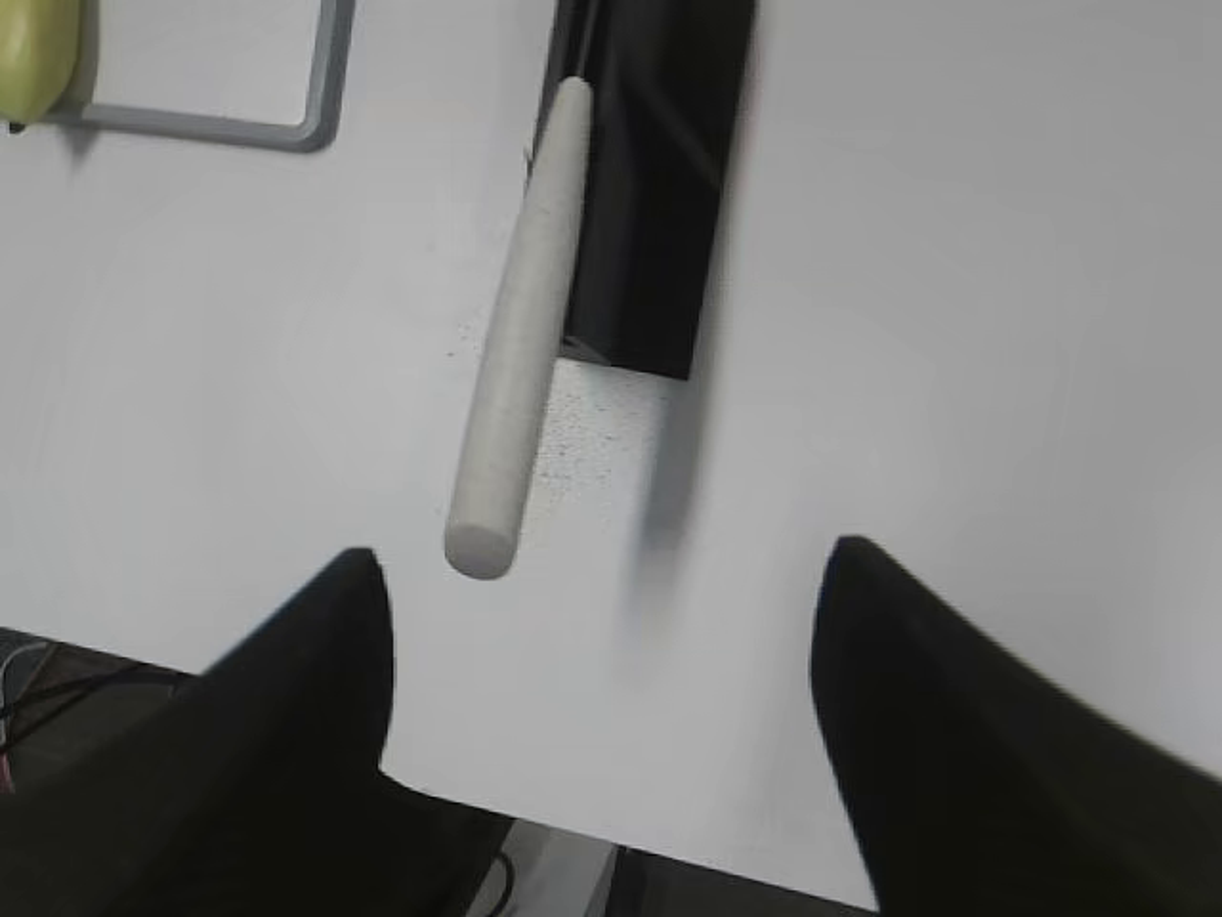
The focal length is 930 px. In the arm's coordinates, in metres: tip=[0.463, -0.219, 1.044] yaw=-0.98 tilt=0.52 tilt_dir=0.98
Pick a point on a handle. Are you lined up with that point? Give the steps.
Handle: at (527, 316)
Going straight down, the gripper lands at: (728, 517)
Gap right in the picture ≈ -0.039 m
Gap up in the picture ≈ 0.058 m
Picture right, in the arm's axes = (cos(yaw), sin(yaw)) = (cos(-0.98), sin(-0.98)) = (0.557, -0.830)
Picture up, in the arm's axes = (-sin(yaw), cos(yaw)) = (0.830, 0.557)
Move = gap right * picture right + gap up * picture up = -0.039 * (0.557, -0.830) + 0.058 * (0.830, 0.557) = (0.026, 0.065) m
Target = tip + move = (0.463, -0.219) + (0.026, 0.065) = (0.489, -0.154) m
Length of the move = sqrt(0.026^2 + 0.065^2) = 0.070 m
Lined up (within 0.02 m)? 0.070 >= 0.02, so no
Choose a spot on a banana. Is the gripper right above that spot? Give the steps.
Banana: at (41, 29)
Going straight down, the gripper lands at: (728, 517)
Gap right in the picture ≈ -0.266 m
Gap up in the picture ≈ 0.194 m
Picture right, in the arm's axes = (cos(yaw), sin(yaw)) = (cos(-0.98), sin(-0.98)) = (0.557, -0.830)
Picture up, in the arm's axes = (-sin(yaw), cos(yaw)) = (0.830, 0.557)
Move = gap right * picture right + gap up * picture up = -0.266 * (0.557, -0.830) + 0.194 * (0.830, 0.557) = (0.013, 0.329) m
Target = tip + move = (0.463, -0.219) + (0.013, 0.329) = (0.476, 0.110) m
Length of the move = sqrt(0.013^2 + 0.329^2) = 0.329 m
Lined up (within 0.02 m)? 0.329 >= 0.02, so no
